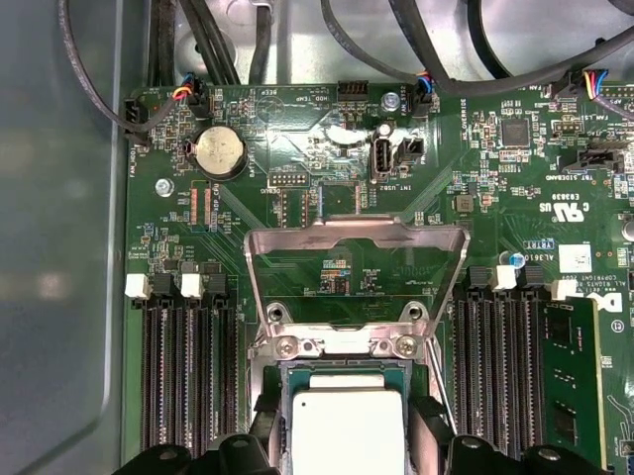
i need the depth for the point at (x=543, y=177)

16.2 cm

Could you tell me how far apart the point at (x=543, y=177) and the point at (x=472, y=95) really are?

4.6 cm

What's the range from the camera to the point at (x=129, y=427)?

15.4 cm

The point at (x=239, y=209) from the point at (x=348, y=332), distance?

6.7 cm

